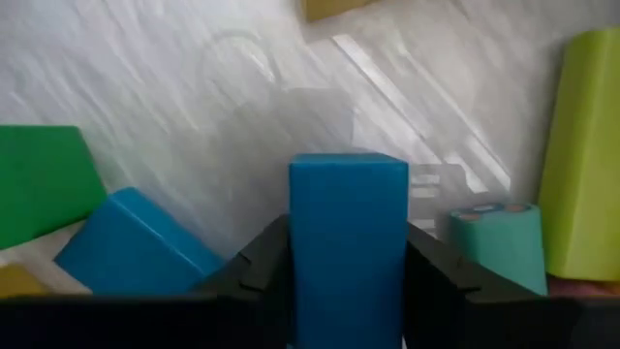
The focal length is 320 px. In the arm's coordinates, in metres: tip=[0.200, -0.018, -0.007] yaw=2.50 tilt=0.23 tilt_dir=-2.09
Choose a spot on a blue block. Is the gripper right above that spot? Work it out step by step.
Blue block: pixel (349, 242)
Going straight down, the gripper lands at: (338, 228)
Error right in the picture: about 0.000 m
Error up in the picture: about 0.005 m, ignoring height (the point only appears below the landing spot because of the viewpoint)
Picture right, in the arm's axes = (cos(yaw), sin(yaw)) = (cos(2.50), sin(2.50)) = (-0.801, 0.598)
Picture up, in the arm's axes = (-sin(yaw), cos(yaw)) = (-0.598, -0.801)
Move = error right * picture right + error up * picture up = 0.000 * (-0.801, 0.598) + 0.005 * (-0.598, -0.801) = (-0.003, -0.004) m
Goal = tip + move = (0.200, -0.018) + (-0.003, -0.004) = (0.197, -0.022) m
Distance to move = sqrt((-0.003)^2 + (-0.004)^2) = 0.005 m
Lined up (within 0.02 m)? 0.005 < 0.02, so yes
